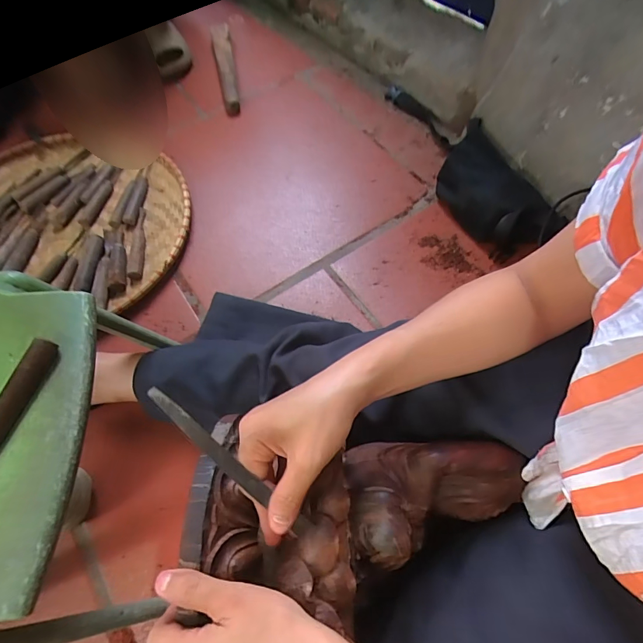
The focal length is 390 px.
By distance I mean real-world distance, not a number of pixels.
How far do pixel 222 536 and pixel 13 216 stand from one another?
736mm

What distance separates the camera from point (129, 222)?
70.8 centimetres

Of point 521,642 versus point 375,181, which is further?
point 375,181

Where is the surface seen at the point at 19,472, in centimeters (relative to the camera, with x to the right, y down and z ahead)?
(-23.1, 11.6, 29.7)

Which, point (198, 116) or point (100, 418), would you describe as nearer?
point (100, 418)

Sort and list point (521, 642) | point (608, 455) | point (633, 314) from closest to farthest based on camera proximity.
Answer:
1. point (633, 314)
2. point (608, 455)
3. point (521, 642)

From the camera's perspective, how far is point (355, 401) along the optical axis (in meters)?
0.280

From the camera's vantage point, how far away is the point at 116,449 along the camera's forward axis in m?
0.547

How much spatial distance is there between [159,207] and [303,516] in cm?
64.4

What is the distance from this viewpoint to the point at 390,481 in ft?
1.096

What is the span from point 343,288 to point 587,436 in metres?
0.446

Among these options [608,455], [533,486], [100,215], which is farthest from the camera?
[100,215]

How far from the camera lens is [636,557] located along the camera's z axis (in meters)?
0.240

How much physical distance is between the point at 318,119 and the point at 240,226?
12.28 inches

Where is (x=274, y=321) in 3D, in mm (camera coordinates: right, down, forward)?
(-77, 0, 638)

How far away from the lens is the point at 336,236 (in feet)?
2.357

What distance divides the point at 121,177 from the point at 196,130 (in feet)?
0.711

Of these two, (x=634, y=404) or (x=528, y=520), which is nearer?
(x=634, y=404)

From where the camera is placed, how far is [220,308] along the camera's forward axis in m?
0.641

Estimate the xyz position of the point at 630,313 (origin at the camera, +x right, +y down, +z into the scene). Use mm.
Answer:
(185, -5, 233)

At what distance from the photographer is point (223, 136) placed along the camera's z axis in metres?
0.851

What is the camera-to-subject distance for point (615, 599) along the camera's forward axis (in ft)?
0.970

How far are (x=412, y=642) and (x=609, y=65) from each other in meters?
0.750
